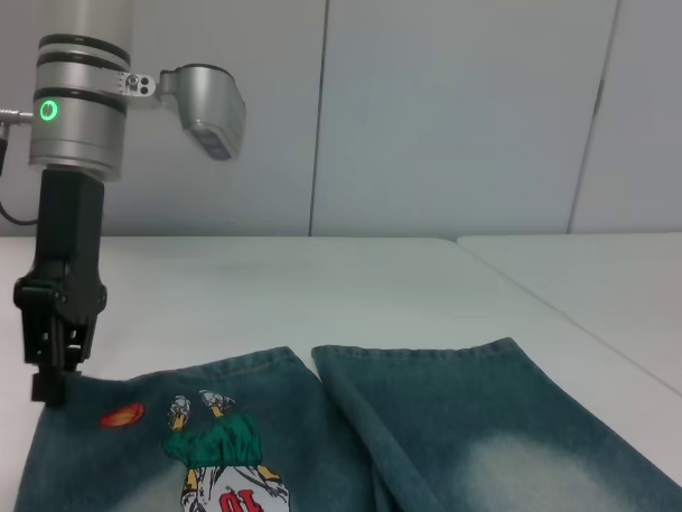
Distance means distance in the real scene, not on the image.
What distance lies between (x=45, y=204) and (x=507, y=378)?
361mm

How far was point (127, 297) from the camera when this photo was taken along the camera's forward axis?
2.114 ft

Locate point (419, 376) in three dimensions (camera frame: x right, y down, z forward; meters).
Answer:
(0.061, 0.095, 0.530)

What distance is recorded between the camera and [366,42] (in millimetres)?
810

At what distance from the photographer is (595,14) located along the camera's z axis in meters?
0.88

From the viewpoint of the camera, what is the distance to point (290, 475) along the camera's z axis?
0.41m

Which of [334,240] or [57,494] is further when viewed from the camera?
[334,240]

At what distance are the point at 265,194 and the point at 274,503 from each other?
0.51 meters

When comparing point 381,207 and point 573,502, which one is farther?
point 381,207

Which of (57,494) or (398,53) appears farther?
(398,53)

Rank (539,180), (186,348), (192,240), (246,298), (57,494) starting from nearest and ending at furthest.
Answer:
(57,494) → (186,348) → (246,298) → (192,240) → (539,180)

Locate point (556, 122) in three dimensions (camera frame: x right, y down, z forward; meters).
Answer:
(0.292, -0.181, 0.924)

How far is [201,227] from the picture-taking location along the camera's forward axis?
844mm

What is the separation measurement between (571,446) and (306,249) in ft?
1.44

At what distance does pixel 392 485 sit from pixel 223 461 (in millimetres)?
107

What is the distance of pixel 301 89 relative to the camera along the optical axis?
810 millimetres

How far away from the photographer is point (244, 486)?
39.9 centimetres

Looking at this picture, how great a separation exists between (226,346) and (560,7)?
61.4cm

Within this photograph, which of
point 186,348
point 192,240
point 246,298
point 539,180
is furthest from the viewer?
point 539,180

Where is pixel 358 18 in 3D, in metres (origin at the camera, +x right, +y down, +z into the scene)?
(0.021, -0.277, 0.796)

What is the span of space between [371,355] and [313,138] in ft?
1.21

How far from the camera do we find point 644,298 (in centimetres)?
76.4

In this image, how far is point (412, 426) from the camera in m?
0.47
